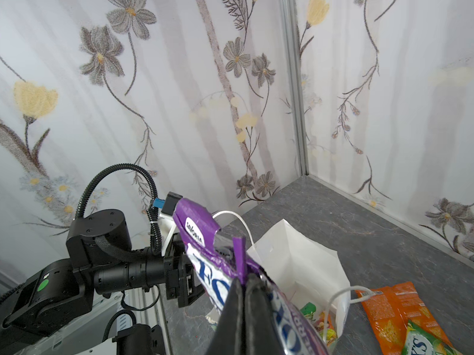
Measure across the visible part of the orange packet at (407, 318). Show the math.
Actual span ≈ 12.2 cm
Edges: (374, 333), (428, 310)
Apparent span = √((428 − 374)² + (333 − 310)²) = 59 px
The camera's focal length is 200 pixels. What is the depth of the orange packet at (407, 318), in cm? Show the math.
Distance = focal length × actual span ÷ apparent span = 200 × 12.2 ÷ 59 = 41.4 cm
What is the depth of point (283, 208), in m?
0.801
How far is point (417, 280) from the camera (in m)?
0.499
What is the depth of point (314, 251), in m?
0.379
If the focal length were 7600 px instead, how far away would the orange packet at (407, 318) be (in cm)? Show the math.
Distance = focal length × actual span ÷ apparent span = 7600 × 12.2 ÷ 59 = 1571.5 cm
